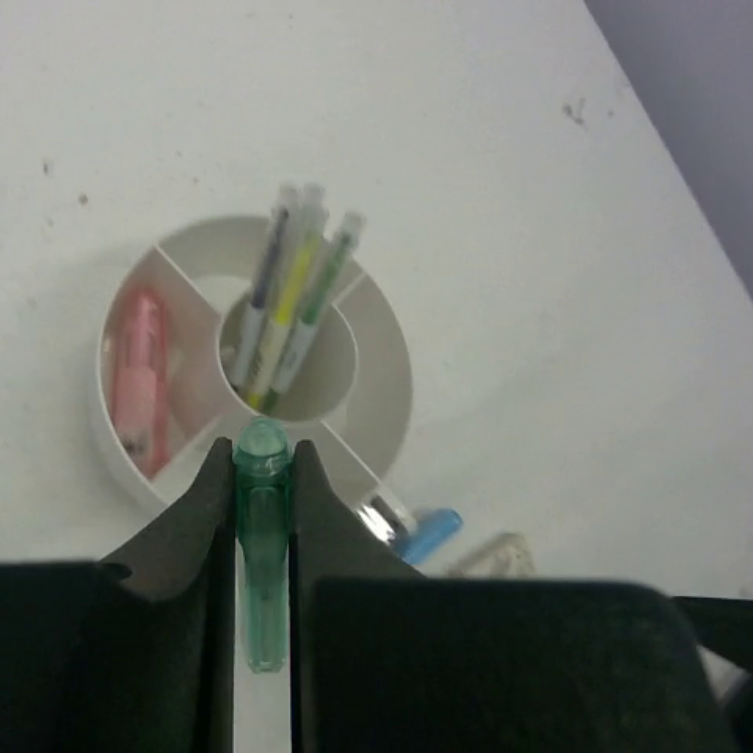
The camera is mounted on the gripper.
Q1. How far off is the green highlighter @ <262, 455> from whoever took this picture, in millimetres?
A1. 136 millimetres

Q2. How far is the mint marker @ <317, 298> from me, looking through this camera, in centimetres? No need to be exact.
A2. 24 centimetres

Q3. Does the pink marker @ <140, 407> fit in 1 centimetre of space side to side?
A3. Nope

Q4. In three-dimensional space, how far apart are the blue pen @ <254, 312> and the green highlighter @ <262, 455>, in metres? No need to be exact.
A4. 0.11 metres

